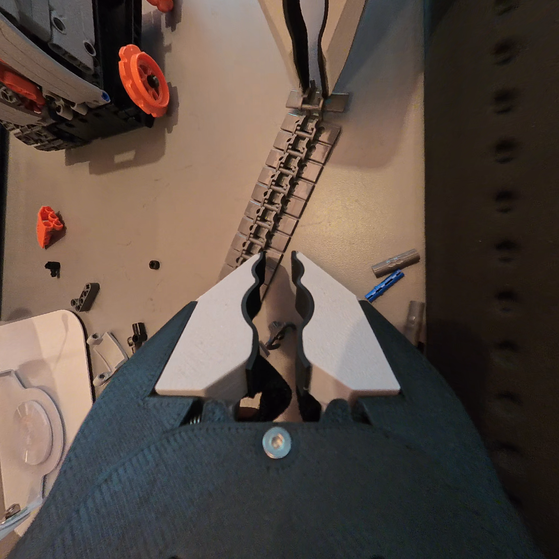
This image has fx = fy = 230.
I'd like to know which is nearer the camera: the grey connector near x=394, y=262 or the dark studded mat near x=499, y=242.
dark studded mat
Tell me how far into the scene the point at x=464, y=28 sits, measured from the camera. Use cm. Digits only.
10.8
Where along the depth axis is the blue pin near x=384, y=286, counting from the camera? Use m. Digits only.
0.132
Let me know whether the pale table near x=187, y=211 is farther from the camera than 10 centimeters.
yes
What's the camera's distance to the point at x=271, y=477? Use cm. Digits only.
4.4
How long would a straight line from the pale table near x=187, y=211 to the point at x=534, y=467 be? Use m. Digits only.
0.238
